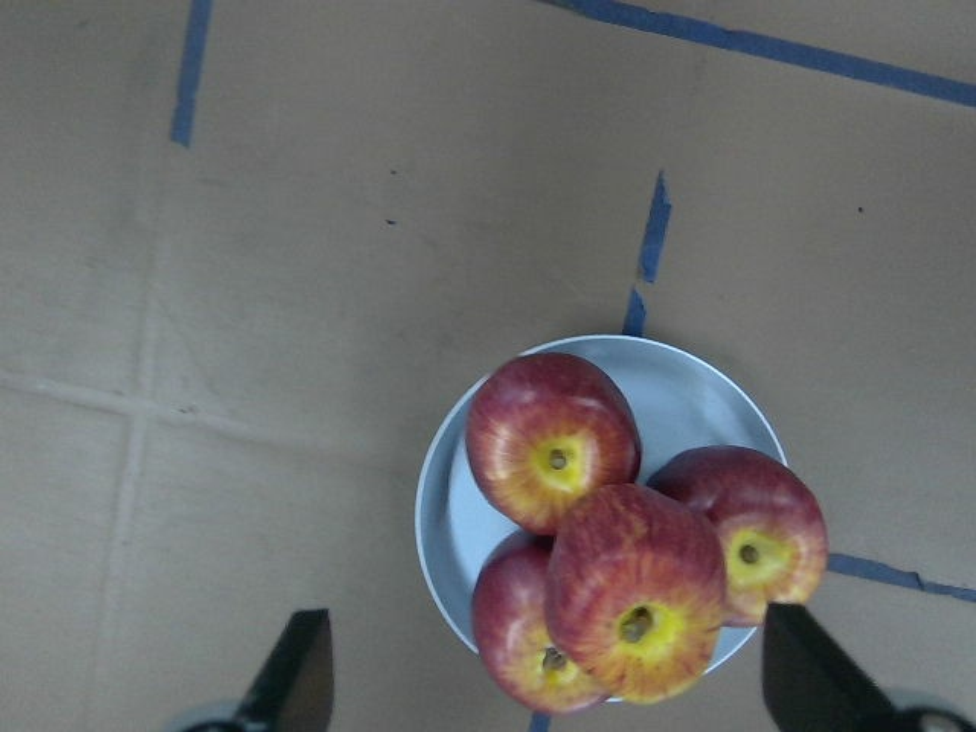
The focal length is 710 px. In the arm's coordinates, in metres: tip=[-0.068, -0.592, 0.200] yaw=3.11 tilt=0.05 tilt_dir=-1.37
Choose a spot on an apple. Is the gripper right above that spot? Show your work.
Apple: pixel (551, 430)
Going straight down, the gripper lands at: (527, 496)
Error right in the image ≈ 0.010 m
Error up in the image ≈ 0.026 m
Image right, in the arm's axes = (cos(yaw), sin(yaw)) = (cos(3.11), sin(3.11)) = (-1.000, 0.032)
Image up, in the arm's axes = (-sin(yaw), cos(yaw)) = (-0.032, -1.000)
Move = error right × image right + error up × image up = 0.010 × (-1.000, 0.032) + 0.026 × (-0.032, -1.000) = (-0.011, -0.026) m
New position = tip + move = (-0.068, -0.592) + (-0.011, -0.026) = (-0.079, -0.618) m
Length of the move = √((-0.011)² + (-0.026)²) = 0.028 m
Lined up (within 0.02 m)? 0.028 ≥ 0.02, so no
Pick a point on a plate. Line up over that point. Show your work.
Plate: pixel (687, 404)
Going straight down, the gripper lands at: (527, 496)
Error right in the image ≈ 0.079 m
Error up in the image ≈ 0.030 m
Image right, in the arm's axes = (cos(yaw), sin(yaw)) = (cos(3.11), sin(3.11)) = (-1.000, 0.032)
Image up, in the arm's axes = (-sin(yaw), cos(yaw)) = (-0.032, -1.000)
Move = error right × image right + error up × image up = 0.079 × (-1.000, 0.032) + 0.030 × (-0.032, -1.000) = (-0.080, -0.027) m
New position = tip + move = (-0.068, -0.592) + (-0.080, -0.027) = (-0.148, -0.619) m
Length of the move = √((-0.080)² + (-0.027)²) = 0.084 m
Lined up before moving (within 0.02 m)? 0.084 ≥ 0.02, so no
